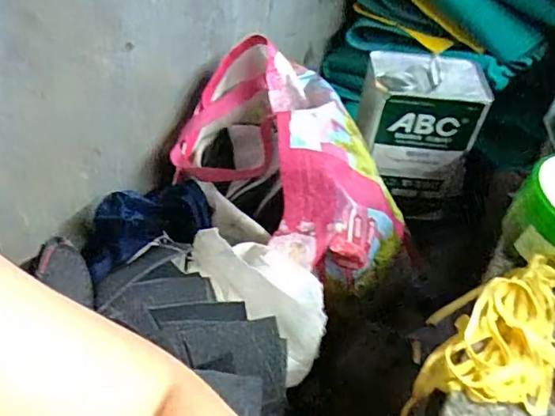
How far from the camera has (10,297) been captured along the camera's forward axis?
0.678ft

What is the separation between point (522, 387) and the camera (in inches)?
13.17

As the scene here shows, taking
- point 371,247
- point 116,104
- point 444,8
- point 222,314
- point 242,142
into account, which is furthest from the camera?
point 444,8

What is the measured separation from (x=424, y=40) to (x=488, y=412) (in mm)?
756

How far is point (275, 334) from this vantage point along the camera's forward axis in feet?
1.493

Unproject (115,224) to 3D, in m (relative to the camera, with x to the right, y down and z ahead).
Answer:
(-0.190, 0.019, 0.629)

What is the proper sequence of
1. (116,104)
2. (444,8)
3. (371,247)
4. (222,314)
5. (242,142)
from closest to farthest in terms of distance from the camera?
(222,314) < (371,247) < (116,104) < (242,142) < (444,8)

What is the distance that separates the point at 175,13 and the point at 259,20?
0.159 m

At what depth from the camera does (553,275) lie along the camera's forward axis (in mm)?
378

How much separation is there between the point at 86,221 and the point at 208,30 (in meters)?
0.299

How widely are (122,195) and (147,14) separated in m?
0.216

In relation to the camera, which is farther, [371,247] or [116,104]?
[116,104]

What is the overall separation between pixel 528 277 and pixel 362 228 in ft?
0.686

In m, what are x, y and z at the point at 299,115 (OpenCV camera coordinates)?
(0.024, -0.103, 0.599)

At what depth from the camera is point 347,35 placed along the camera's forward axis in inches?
38.73

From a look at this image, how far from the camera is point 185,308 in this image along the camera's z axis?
0.451 metres

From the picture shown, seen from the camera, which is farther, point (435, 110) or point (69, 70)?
point (435, 110)

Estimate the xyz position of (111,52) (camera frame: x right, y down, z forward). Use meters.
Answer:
(-0.189, -0.177, 0.609)

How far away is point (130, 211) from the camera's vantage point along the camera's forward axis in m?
0.625

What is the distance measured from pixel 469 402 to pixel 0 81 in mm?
492

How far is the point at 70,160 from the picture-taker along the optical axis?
637 millimetres

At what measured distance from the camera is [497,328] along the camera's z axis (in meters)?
0.369
